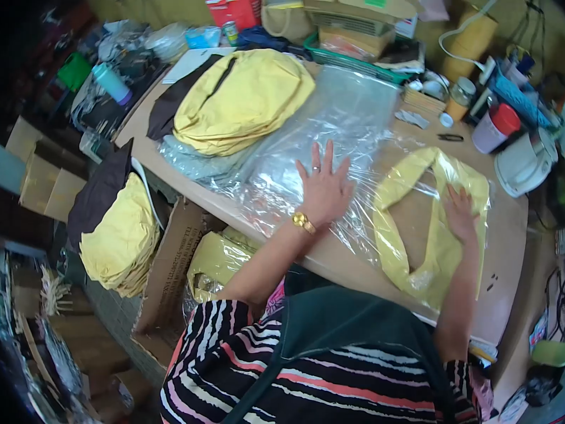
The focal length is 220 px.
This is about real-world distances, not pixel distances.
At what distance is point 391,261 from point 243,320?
0.933 ft

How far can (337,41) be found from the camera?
465 mm

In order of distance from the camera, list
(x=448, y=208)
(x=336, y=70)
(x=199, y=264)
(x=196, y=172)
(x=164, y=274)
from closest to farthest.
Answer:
(x=448, y=208) → (x=196, y=172) → (x=336, y=70) → (x=164, y=274) → (x=199, y=264)

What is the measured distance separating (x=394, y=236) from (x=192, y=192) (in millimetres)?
503

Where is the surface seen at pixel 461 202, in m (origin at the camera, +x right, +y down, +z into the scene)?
(0.395, -0.024, 0.363)

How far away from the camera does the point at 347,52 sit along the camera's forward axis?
1.575ft

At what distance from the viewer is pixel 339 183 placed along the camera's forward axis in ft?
1.322

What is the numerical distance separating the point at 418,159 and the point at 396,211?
127 millimetres

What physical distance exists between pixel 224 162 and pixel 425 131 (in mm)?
525

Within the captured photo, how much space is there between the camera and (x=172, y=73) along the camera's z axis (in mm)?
724

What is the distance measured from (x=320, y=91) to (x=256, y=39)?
1.212 feet

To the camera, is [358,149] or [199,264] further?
[199,264]

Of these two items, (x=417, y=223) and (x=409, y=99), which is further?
(x=409, y=99)

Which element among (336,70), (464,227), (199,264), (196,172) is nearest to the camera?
(464,227)

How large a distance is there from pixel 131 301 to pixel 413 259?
198.0 cm

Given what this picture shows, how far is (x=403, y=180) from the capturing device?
0.403 meters

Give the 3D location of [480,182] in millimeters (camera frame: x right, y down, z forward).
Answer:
(513, -81, 384)

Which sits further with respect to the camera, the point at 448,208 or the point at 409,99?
the point at 409,99

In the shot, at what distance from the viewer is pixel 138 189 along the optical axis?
24.04 inches

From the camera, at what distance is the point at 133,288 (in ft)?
2.222

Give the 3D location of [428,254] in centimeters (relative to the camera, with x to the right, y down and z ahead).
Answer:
(30.0, 8.9, 37.0)

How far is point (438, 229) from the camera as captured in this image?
1.244 feet

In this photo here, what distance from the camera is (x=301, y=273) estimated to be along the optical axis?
0.496 metres
